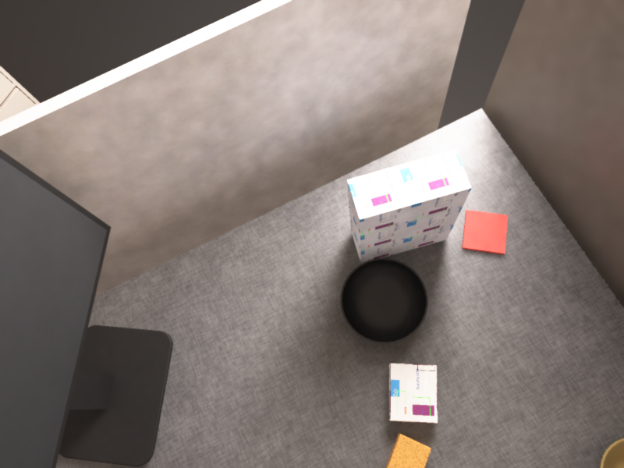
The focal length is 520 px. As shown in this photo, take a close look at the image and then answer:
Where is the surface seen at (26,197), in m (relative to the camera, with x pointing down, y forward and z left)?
(-0.044, 0.621, 0.344)

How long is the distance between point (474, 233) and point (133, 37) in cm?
185.7

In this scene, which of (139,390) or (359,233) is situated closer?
(359,233)

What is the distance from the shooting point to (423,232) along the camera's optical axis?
0.834 m

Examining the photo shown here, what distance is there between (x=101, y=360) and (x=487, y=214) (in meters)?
0.725

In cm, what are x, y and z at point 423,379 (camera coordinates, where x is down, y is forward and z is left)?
(23.1, 81.7, -17.6)

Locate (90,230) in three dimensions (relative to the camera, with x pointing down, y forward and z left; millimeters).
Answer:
(-5, 766, 329)

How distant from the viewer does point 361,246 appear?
81.6 centimetres

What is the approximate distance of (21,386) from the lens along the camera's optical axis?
2.081ft

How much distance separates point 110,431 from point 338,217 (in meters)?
0.534

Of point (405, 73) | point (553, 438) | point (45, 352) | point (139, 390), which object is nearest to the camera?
point (45, 352)

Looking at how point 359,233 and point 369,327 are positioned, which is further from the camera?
point 369,327

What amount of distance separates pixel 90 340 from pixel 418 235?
1.969ft

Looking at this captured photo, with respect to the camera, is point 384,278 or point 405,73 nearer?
point 384,278

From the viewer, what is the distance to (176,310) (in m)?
0.923

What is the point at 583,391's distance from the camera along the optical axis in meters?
0.815

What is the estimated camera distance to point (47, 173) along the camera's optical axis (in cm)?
77.4

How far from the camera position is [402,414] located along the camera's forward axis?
80.4 cm

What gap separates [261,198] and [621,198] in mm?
707

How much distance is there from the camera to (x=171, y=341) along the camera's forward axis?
0.898 meters

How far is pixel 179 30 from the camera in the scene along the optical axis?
2179mm

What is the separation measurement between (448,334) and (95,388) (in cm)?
58.2

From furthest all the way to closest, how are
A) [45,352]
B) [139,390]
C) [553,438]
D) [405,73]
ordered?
[405,73], [139,390], [553,438], [45,352]
